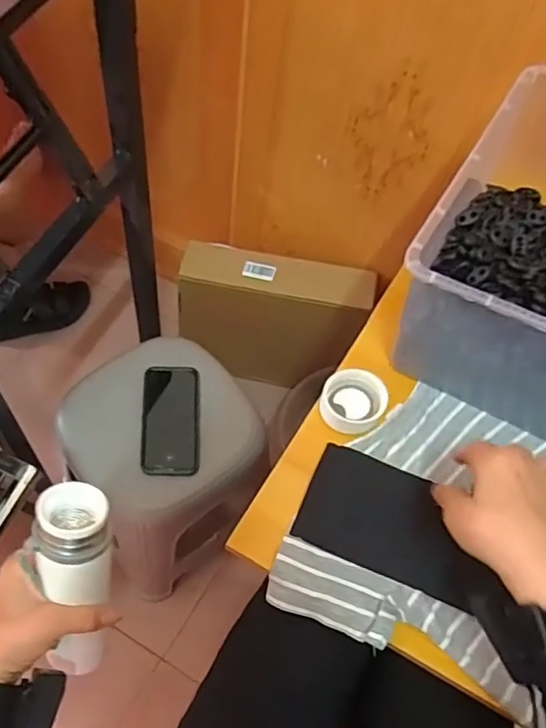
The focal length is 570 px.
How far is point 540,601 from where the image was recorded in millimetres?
367

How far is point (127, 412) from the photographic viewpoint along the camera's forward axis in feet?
2.573

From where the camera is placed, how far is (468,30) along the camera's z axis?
76.7cm

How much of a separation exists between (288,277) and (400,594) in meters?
0.636

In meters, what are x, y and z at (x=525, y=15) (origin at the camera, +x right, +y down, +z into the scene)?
(0.245, -0.339, 0.732)

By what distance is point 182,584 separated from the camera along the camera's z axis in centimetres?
95.1

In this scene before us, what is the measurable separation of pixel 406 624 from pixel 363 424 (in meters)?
0.191

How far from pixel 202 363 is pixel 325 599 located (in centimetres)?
44.9

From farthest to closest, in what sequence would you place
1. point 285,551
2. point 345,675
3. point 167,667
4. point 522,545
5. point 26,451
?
point 167,667
point 26,451
point 345,675
point 285,551
point 522,545

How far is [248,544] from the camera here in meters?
0.495

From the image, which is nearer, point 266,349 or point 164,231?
point 266,349

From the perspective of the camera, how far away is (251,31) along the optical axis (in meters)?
0.881

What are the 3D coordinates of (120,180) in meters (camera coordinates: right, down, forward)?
(-0.200, -0.223, 0.765)

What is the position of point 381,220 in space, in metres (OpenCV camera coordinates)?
(0.152, -0.201, 0.975)

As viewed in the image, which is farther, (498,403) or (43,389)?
(43,389)

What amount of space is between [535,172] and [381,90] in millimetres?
219

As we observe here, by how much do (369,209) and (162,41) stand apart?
15.05 inches

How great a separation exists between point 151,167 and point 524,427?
2.613 ft

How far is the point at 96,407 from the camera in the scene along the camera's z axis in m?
0.795

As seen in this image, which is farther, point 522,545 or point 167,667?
point 167,667

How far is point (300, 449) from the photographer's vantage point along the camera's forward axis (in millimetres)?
558

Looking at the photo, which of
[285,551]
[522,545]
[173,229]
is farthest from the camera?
[173,229]

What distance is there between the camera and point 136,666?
85.9 cm
